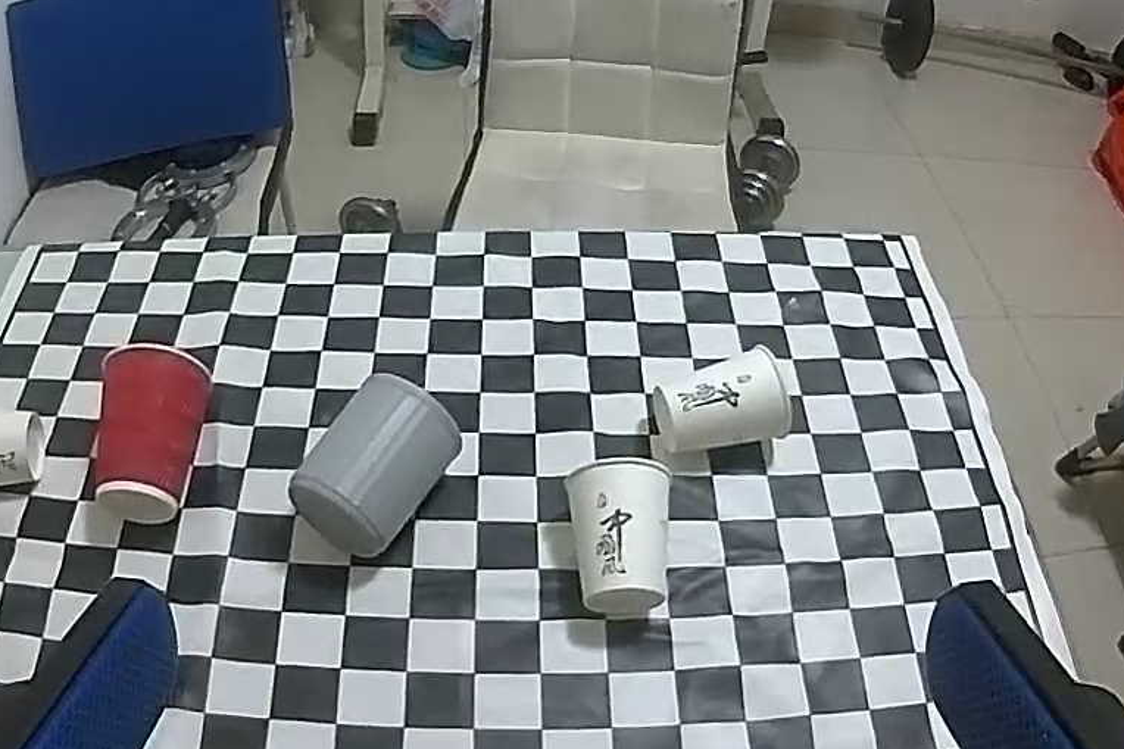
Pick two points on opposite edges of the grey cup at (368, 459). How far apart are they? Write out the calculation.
Real size ≈ 8.1 cm
Opposite edges: (327, 428), (423, 501)
Size in the image = √((423 − 327)² + (501 − 428)²) = 121 px
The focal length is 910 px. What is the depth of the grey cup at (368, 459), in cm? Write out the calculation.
Distance from the camera = focal length × real size / size in the image = 910 × 8.1 / 121 = 60.9 cm
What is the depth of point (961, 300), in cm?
190.2
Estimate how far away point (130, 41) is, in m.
1.284
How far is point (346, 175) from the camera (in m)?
2.051
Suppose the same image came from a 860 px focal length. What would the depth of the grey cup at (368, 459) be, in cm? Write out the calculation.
Distance from the camera = focal length × real size / size in the image = 860 × 8.1 / 121 = 57.6 cm
